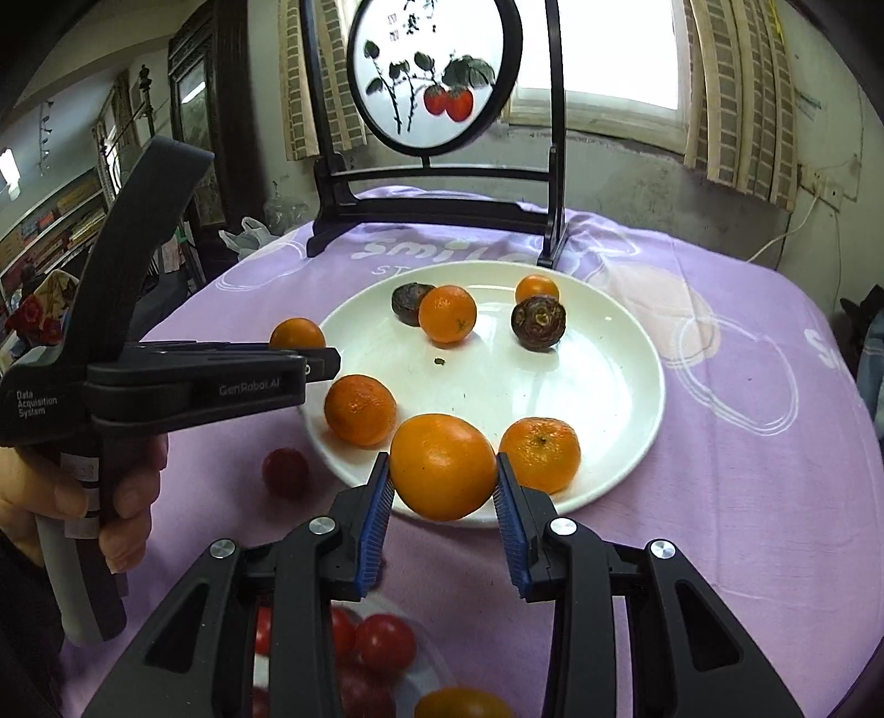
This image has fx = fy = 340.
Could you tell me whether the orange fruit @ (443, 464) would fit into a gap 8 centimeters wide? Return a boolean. True
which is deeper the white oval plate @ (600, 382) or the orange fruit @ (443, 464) white oval plate
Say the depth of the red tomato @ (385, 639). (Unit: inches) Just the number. 4.4
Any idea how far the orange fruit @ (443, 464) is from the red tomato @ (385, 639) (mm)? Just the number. 90
